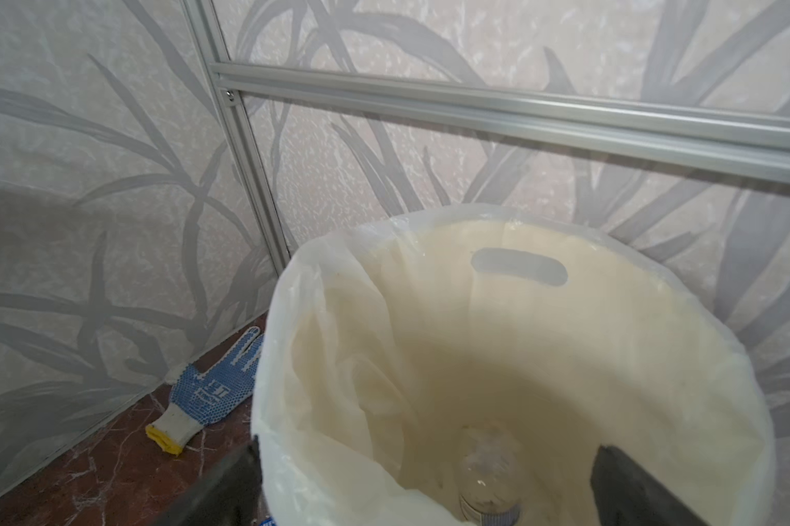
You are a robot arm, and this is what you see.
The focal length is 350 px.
The Euclidean distance from the gripper fingertips to the blue label near (498, 520) is 34.8 cm.
